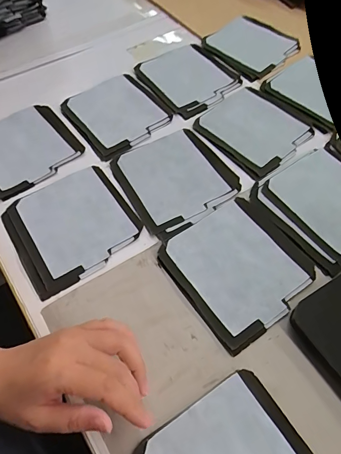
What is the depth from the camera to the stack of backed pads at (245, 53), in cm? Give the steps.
Opposite edges: (202, 41), (299, 48)
True size across the line of sight ≈ 16.5 cm
Size in the image = √((299 - 202)² + (48 - 41)²) = 97 px
Focal length ≈ 350 px
Depth = focal length × true size / size in the image = 350 × 16.5 / 97 = 59.5 cm
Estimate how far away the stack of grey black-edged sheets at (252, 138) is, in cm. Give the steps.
Opposite edges: (218, 103), (284, 157)
True size across the line of sight ≈ 12.0 cm
Size in the image = √((284 - 218)² + (157 - 103)²) = 85 px
Depth = focal length × true size / size in the image = 350 × 12.0 / 85 = 49.4 cm
